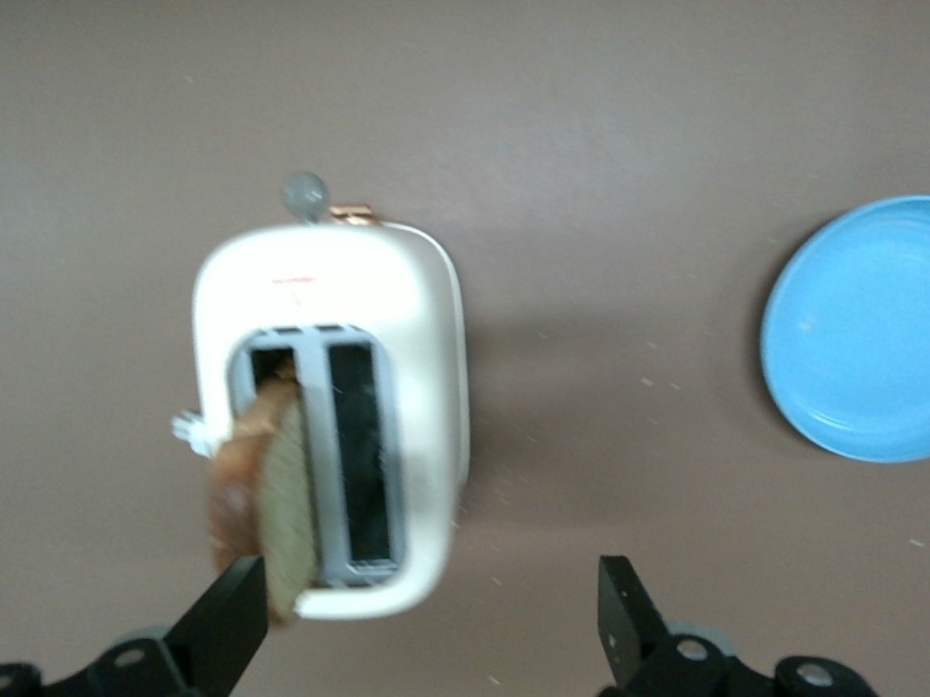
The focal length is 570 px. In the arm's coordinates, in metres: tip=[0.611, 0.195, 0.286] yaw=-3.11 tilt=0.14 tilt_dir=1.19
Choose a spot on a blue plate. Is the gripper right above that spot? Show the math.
Blue plate: at (847, 312)
Where the gripper would land: (477, 352)
Gap right in the picture ≈ 0.284 m
Gap up in the picture ≈ 0.029 m
Picture right, in the arm's axes = (cos(yaw), sin(yaw)) = (cos(-3.11), sin(-3.11)) = (-1.000, -0.032)
Picture up, in the arm's axes = (-sin(yaw), cos(yaw)) = (0.032, -1.000)
Move = gap right * picture right + gap up * picture up = 0.284 * (-1.000, -0.032) + 0.029 * (0.032, -1.000) = (-0.283, -0.038) m
Goal = tip + move = (0.611, 0.195) + (-0.283, -0.038) = (0.328, 0.157) m
Length of the move = sqrt((-0.283)^2 + (-0.038)^2) = 0.286 m
Lined up (within 0.02 m)? 0.286 >= 0.02, so no
